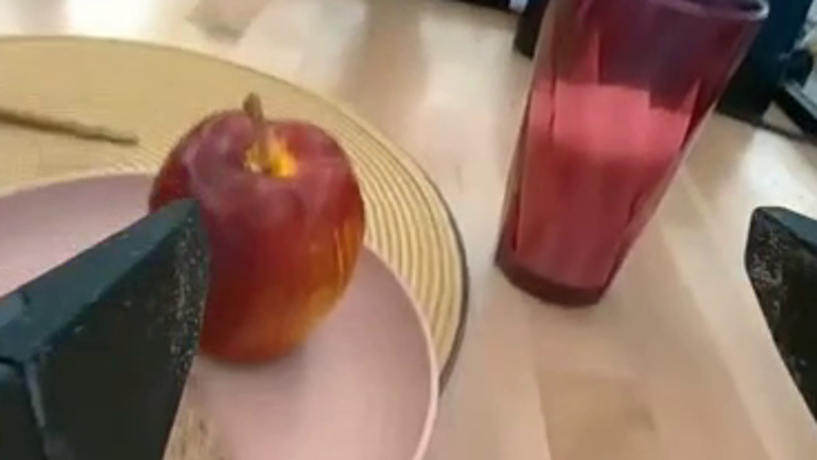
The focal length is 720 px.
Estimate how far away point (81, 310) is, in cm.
6.8
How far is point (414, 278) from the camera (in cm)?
34.3
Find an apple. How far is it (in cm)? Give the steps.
Position in the image: (260, 167)
Opposite edges: (225, 112), (303, 338)
Size in the image = √((303 - 225)² + (338 - 112)²) = 239 px
Physical size ≈ 8.5 cm
Distance = focal length · physical size / size in the image = 720 · 8.5 / 239 = 25.6 cm
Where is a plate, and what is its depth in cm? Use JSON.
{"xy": [325, 414], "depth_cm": 25.6}
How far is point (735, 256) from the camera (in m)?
0.427
